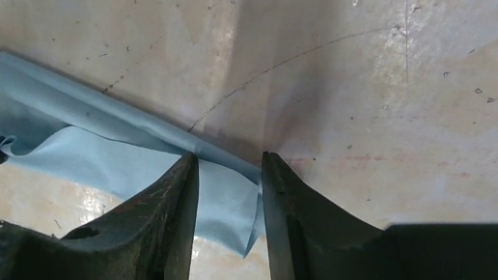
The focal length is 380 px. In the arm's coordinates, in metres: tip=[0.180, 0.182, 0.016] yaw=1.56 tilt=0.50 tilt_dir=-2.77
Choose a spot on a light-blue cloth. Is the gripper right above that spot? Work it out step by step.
Light-blue cloth: pixel (74, 133)
Going straight down, the gripper lands at: (236, 147)
Gap right in the image ≈ -0.069 m
Gap up in the image ≈ 0.002 m
Image right, in the arm's axes = (cos(yaw), sin(yaw)) = (cos(1.56), sin(1.56)) = (0.011, 1.000)
Image up, in the arm's axes = (-sin(yaw), cos(yaw)) = (-1.000, 0.011)
Move = gap right · image right + gap up · image up = -0.069 · (0.011, 1.000) + 0.002 · (-1.000, 0.011) = (-0.003, -0.069) m
New position = tip + move = (0.180, 0.182) + (-0.003, -0.069) = (0.177, 0.113) m
Distance to move = √((-0.003)² + (-0.069)²) = 0.069 m
Lined up (within 0.02 m)? 0.069 ≥ 0.02, so no
